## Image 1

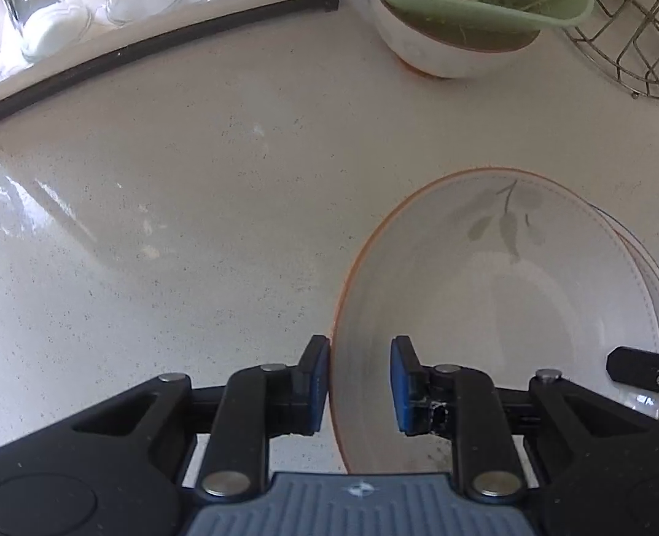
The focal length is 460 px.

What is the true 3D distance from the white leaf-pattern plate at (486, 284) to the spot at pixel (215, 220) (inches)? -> about 5.9 inches
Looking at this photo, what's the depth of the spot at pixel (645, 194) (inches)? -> about 11.4 inches
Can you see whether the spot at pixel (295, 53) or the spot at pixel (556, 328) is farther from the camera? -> the spot at pixel (295, 53)
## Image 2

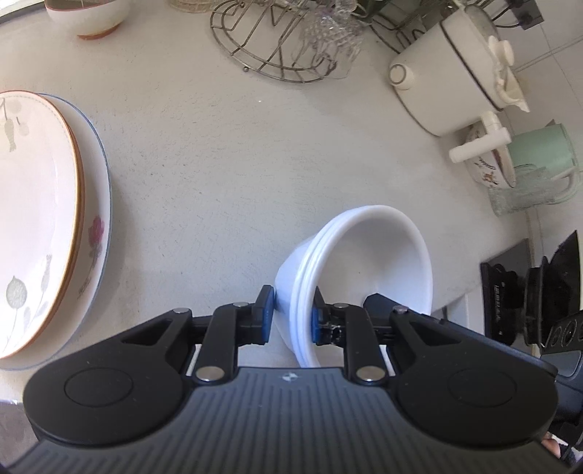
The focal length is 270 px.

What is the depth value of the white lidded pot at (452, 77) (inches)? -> about 11.3 inches
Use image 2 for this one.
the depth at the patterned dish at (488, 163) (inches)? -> about 15.3 inches
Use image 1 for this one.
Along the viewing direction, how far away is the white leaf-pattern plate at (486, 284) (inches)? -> about 8.5 inches
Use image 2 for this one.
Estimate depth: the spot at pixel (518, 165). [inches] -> about 18.4 inches
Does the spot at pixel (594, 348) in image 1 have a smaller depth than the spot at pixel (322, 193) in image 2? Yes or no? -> yes
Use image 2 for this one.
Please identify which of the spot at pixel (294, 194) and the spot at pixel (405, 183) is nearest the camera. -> the spot at pixel (294, 194)
